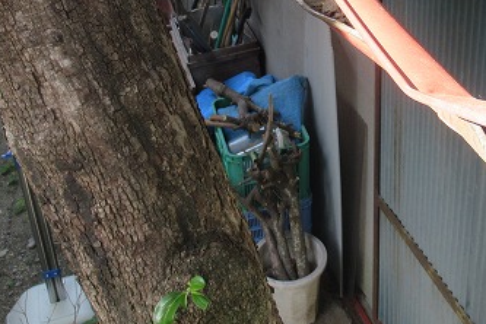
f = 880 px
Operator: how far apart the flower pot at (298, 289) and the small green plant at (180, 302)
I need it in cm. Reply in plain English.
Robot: The distance separating the flower pot at (298, 289) and the small green plant at (180, 302) is roughly 125.7 cm.
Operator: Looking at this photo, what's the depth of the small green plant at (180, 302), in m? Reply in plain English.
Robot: In camera coordinates, the small green plant at (180, 302) has a depth of 1.433 m.
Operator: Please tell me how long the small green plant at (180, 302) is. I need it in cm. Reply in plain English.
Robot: Lengthwise, the small green plant at (180, 302) comes in at around 10.1 cm.
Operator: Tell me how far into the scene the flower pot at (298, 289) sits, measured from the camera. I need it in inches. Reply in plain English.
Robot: Measured from the camera, the flower pot at (298, 289) is 103.9 in away.
